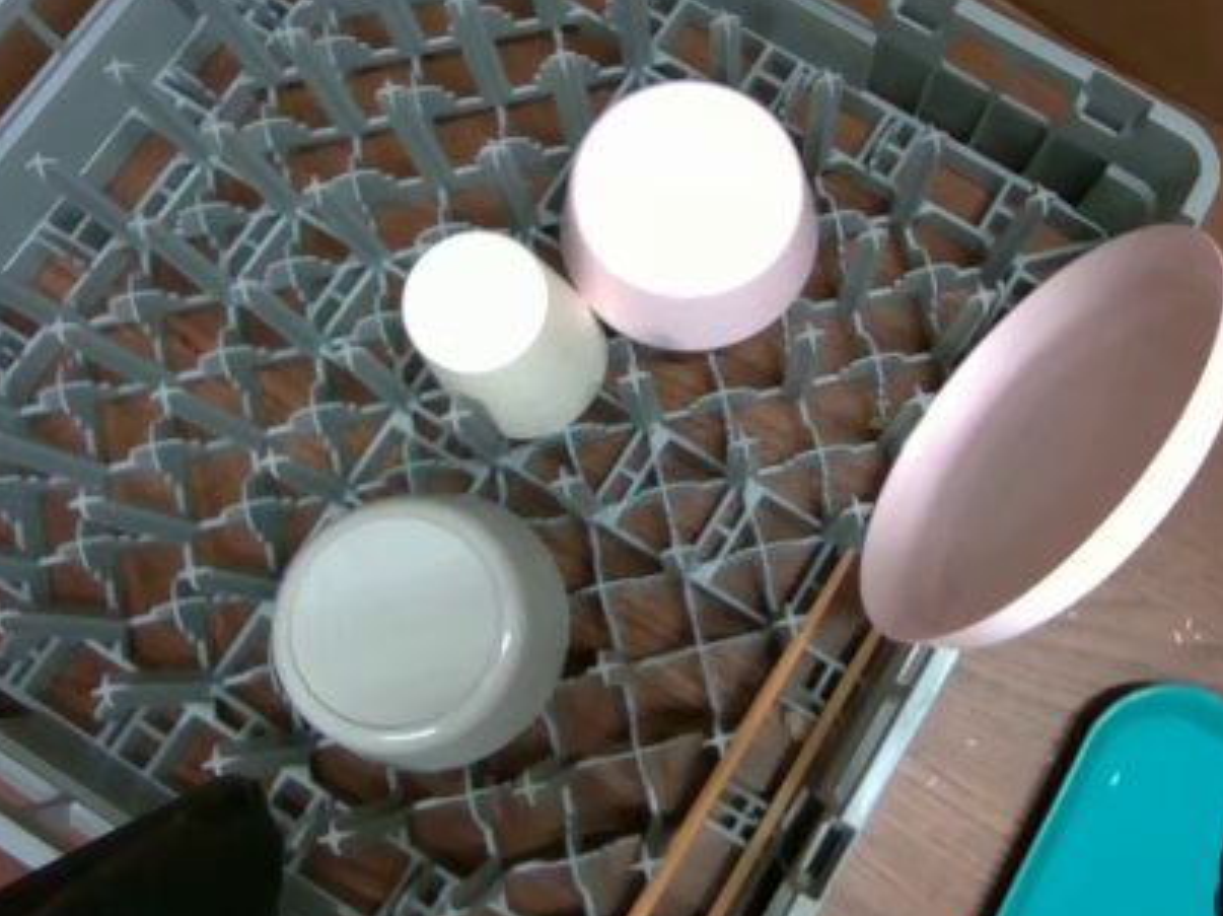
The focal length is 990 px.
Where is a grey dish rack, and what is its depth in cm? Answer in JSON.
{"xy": [68, 208], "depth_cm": 48.6}
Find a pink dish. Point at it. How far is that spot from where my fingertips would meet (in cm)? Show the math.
Where the fingertips would meet: pixel (745, 833), depth ≈ 9.5 cm
Pink dish: pixel (689, 214), depth ≈ 41.3 cm
Ahead = object depth - fingertip depth = 41.3 - 9.5 = 31.8 cm
Right of the fingertips ≈ -2.7 cm
Down from the fingertips ≈ -14.6 cm
Straight-line distance = sqrt(ahead^2 + right^2 + down^2) = sqrt(31.8^2 + (-2.7)^2 + (-14.6)^2) = 35.1 cm
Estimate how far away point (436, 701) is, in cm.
37.1
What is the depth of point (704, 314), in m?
0.424
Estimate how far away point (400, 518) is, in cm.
38.2
